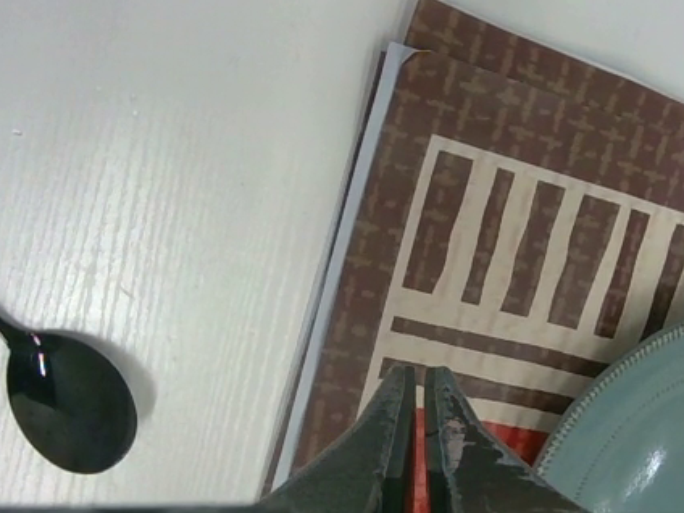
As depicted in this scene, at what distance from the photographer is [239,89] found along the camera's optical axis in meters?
0.260

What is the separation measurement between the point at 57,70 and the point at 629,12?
0.707 feet

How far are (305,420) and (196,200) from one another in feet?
0.309

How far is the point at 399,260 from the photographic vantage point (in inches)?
10.75

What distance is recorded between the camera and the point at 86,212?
260 mm

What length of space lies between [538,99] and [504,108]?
0.048 feet

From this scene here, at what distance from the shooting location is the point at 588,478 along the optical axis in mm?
283

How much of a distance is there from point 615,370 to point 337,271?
4.67 inches

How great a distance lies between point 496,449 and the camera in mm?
94

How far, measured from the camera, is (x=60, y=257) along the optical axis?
10.26 inches

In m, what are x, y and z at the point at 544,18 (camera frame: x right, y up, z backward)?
(0.080, 0.093, -0.270)

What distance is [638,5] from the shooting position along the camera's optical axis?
0.273m

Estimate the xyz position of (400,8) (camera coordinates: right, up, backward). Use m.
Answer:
(0.023, 0.092, -0.263)

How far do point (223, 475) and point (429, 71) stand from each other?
17.5 cm

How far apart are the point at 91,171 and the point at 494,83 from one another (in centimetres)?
15.0

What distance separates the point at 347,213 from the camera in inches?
10.55

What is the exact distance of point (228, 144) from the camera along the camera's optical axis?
262mm

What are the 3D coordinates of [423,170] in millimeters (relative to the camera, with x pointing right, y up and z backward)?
(32, 33, -269)

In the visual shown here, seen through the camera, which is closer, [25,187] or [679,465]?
[25,187]

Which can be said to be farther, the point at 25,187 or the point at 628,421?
the point at 628,421

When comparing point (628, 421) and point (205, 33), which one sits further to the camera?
point (628, 421)
